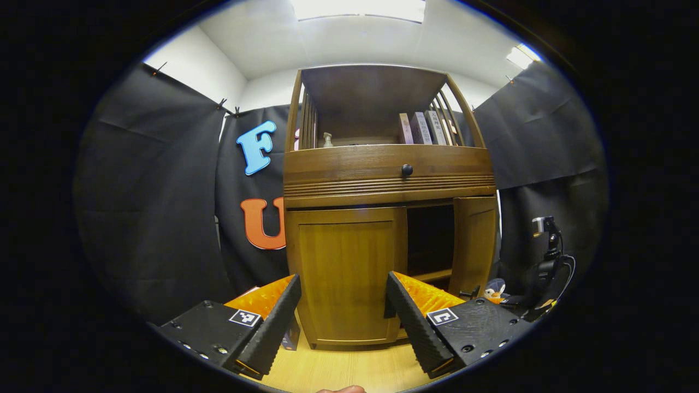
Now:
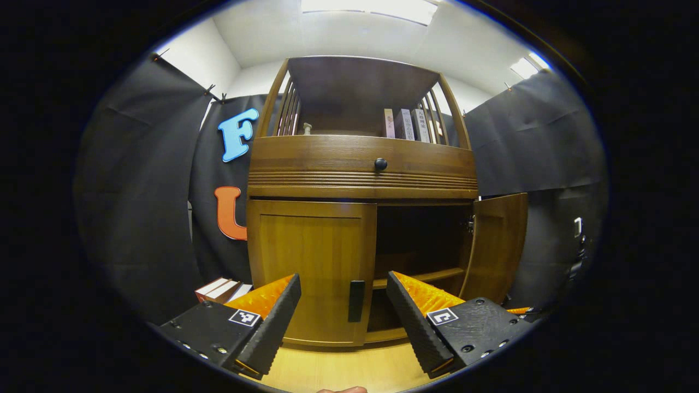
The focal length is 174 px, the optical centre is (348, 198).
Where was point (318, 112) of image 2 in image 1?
[334, 121]
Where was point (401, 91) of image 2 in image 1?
[412, 95]
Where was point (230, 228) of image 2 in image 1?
[258, 239]
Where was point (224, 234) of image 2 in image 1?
[253, 245]
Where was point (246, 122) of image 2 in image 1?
[264, 135]
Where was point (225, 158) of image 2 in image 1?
[247, 171]
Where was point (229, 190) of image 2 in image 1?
[254, 202]
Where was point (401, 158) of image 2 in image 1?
[424, 162]
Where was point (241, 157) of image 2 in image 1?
[263, 169]
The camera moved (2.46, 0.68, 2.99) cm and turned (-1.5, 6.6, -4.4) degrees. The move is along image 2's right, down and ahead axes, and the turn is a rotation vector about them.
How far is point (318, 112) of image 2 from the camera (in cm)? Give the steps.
In image 1: (334, 121)
Lens distortion: too large to triangulate
Estimated depth ≈ 76.5 cm
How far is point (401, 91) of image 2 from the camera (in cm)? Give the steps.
In image 1: (412, 95)
Lens distortion: too large to triangulate
Estimated depth ≈ 61.2 cm
